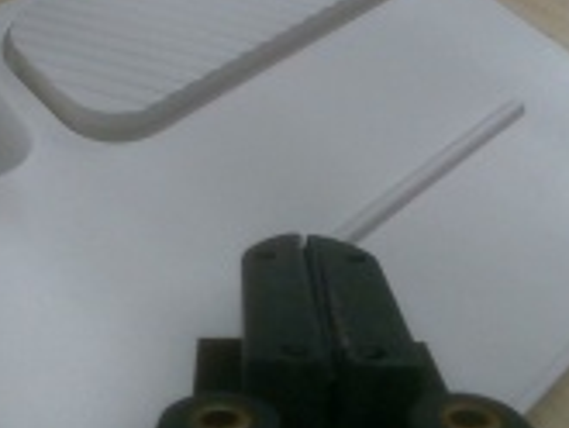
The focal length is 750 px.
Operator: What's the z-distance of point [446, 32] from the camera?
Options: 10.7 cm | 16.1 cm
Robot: 16.1 cm
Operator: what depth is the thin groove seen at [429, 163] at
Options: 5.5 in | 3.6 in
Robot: 5.5 in
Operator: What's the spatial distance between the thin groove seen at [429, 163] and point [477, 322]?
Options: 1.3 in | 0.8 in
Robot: 1.3 in
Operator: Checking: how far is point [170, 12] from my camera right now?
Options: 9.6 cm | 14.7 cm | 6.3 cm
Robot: 14.7 cm
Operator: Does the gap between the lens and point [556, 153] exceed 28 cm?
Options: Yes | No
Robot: No
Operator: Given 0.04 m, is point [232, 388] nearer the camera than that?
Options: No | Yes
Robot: No
